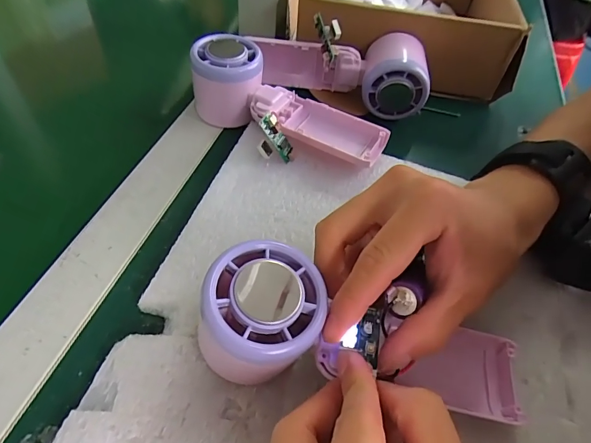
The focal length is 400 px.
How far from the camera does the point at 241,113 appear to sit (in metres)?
0.331

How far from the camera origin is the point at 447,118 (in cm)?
37.7

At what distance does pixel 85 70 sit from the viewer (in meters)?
0.694

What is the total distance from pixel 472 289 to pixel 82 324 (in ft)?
0.678

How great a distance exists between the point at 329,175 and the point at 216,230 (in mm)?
96

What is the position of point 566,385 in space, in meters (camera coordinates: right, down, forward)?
(0.146, 0.089, 0.215)

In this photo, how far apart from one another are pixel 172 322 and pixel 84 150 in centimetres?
62.6

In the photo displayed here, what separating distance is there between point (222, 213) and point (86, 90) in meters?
0.589

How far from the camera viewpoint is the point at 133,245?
258 millimetres

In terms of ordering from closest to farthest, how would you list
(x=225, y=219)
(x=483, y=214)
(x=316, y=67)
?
(x=483, y=214), (x=225, y=219), (x=316, y=67)

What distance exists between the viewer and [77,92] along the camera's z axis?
69.7 centimetres

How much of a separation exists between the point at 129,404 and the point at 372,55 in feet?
1.064

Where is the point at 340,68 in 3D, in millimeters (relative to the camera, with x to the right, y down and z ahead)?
(40, -135, 352)

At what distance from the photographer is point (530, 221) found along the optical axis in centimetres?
22.1

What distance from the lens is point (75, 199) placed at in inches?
28.40

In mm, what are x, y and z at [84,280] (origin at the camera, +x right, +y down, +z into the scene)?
(-127, 36, 240)

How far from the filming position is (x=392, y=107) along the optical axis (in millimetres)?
352

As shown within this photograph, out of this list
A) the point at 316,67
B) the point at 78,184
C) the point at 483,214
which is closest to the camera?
the point at 483,214

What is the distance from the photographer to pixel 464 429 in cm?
19.9

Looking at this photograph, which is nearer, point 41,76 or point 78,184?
point 41,76

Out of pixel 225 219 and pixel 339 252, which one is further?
pixel 225 219

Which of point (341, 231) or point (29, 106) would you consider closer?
point (341, 231)

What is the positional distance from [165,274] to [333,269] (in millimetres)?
104
